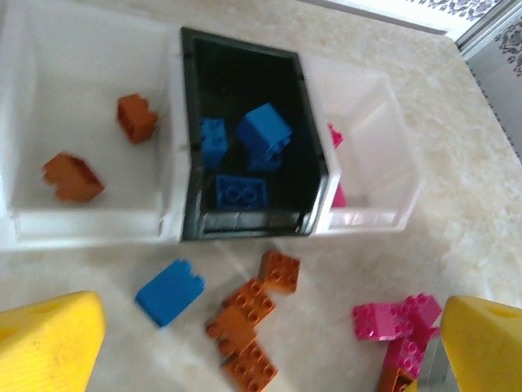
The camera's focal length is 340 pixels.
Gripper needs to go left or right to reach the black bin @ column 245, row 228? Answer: left
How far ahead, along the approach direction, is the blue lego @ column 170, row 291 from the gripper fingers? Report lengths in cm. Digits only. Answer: 11.8
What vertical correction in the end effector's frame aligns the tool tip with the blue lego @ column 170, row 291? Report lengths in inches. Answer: down: 4.1
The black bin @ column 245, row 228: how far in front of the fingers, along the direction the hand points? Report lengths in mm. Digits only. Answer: 177
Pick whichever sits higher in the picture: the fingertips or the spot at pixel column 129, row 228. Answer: the spot at pixel column 129, row 228
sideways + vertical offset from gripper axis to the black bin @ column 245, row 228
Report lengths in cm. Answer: left: 2.3 / down: 8.7
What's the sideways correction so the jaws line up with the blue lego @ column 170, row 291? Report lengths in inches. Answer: left: 2.9
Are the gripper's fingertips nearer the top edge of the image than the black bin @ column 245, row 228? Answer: no
